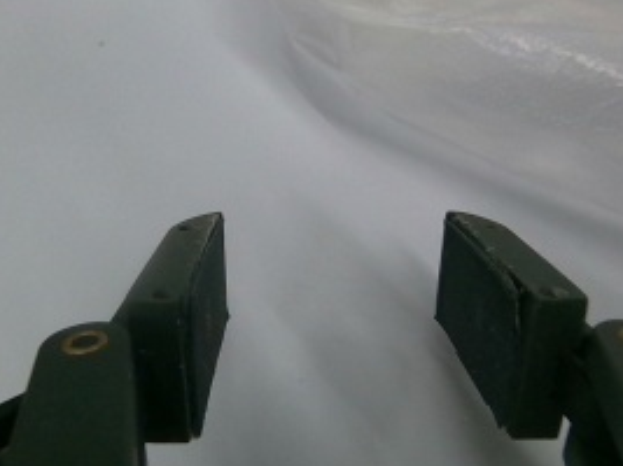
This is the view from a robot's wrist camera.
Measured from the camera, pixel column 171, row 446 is 0.12 metres away.
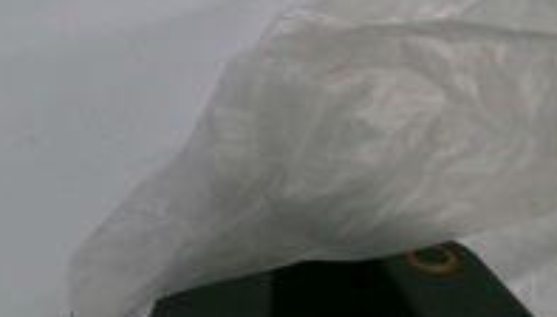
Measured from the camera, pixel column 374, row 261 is 0.08 metres away.
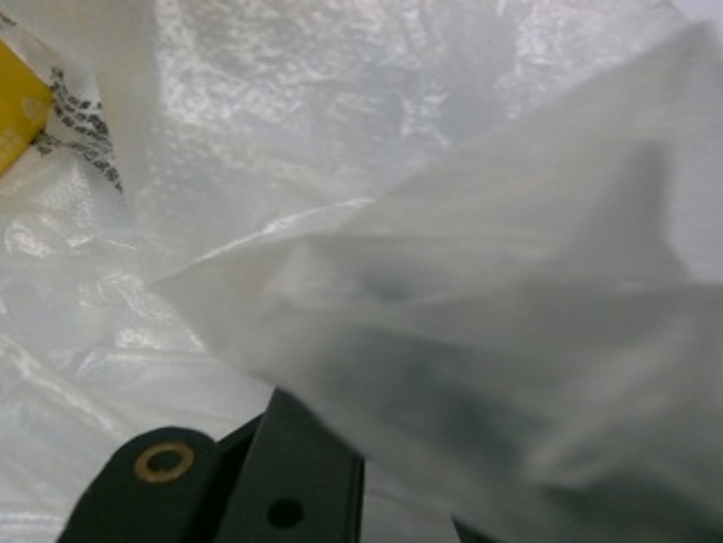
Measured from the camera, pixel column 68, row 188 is 0.12 metres away.
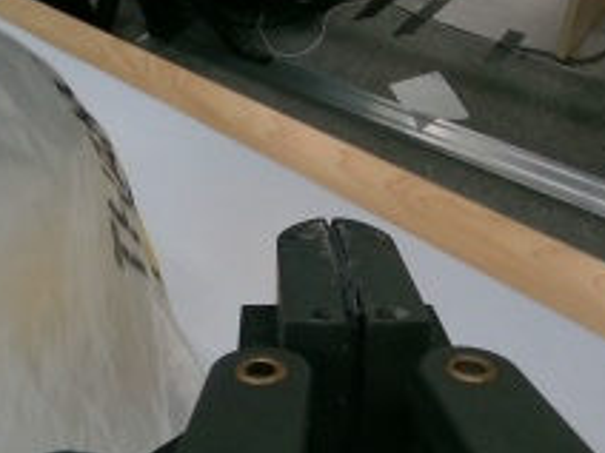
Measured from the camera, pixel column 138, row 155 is 0.52 metres away.
